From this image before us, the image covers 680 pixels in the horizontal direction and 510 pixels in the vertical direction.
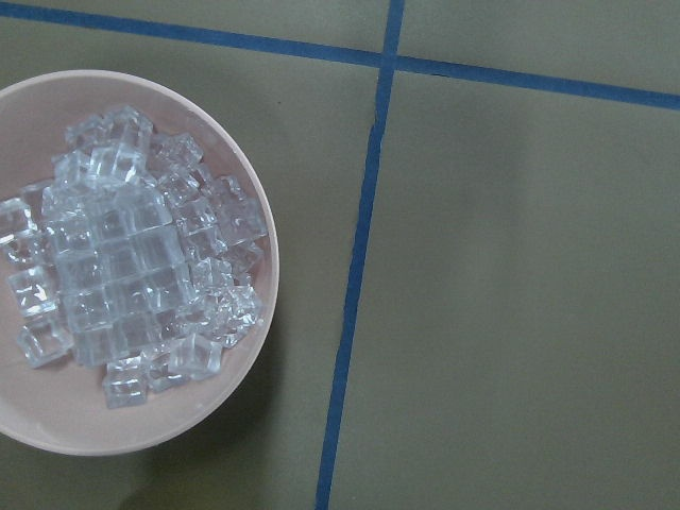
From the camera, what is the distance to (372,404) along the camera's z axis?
352 millimetres

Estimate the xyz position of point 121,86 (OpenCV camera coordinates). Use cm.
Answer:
(-11.7, -8.9, 26.2)

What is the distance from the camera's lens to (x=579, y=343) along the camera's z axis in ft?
1.142

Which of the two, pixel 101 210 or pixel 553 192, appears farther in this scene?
pixel 553 192

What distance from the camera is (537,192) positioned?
1.131 ft

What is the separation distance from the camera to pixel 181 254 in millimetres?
299

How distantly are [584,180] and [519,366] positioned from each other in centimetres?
13.9

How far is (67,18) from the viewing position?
1.142ft

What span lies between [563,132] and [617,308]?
0.427 feet

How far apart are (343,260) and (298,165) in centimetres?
7.5

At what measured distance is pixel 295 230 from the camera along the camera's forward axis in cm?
34.9

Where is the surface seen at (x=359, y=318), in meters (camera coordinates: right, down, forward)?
(0.013, 0.046, 0.350)

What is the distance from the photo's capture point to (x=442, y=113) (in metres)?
0.344

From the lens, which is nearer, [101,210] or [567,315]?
[101,210]

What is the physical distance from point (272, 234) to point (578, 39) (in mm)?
257

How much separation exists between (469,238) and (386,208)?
0.204 feet

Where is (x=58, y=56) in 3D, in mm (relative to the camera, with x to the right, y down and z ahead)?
(-201, -140, 349)

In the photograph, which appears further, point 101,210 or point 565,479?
point 565,479

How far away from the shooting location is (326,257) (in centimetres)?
34.9

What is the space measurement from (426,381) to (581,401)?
0.111 metres

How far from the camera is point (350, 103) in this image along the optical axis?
0.345 meters
